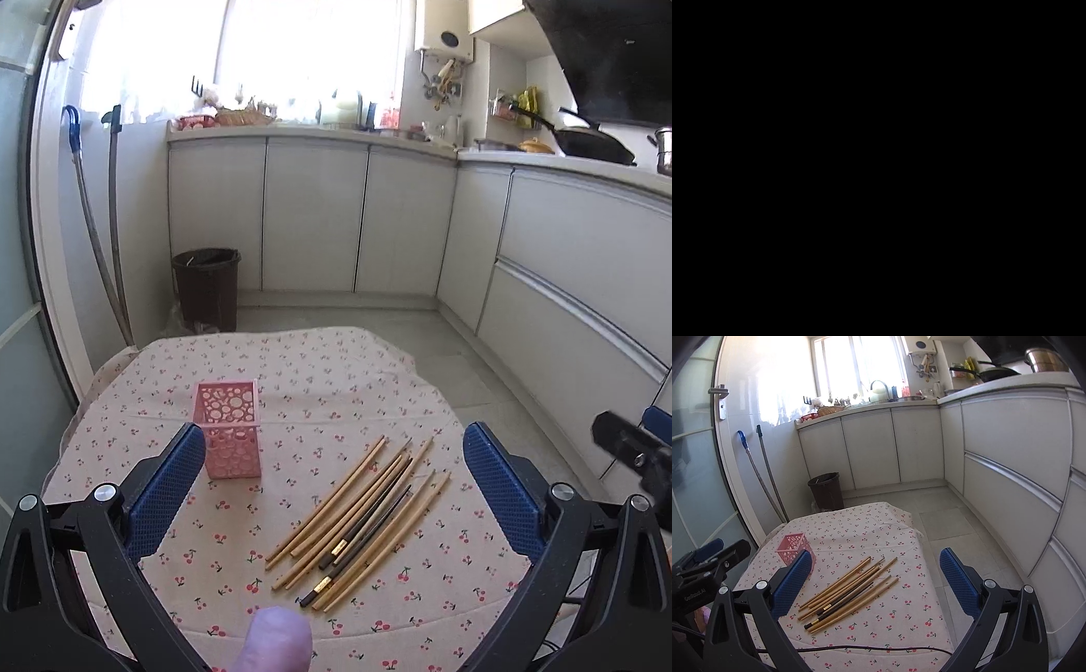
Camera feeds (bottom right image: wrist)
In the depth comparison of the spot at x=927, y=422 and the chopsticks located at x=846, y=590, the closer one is the chopsticks located at x=846, y=590.
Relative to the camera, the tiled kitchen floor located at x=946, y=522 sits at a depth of 93 centimeters.
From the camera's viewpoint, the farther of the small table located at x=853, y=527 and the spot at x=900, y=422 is the spot at x=900, y=422.
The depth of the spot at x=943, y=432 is 112 centimeters.
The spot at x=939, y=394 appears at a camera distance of 126 centimeters.
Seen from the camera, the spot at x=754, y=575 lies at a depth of 40 centimeters.
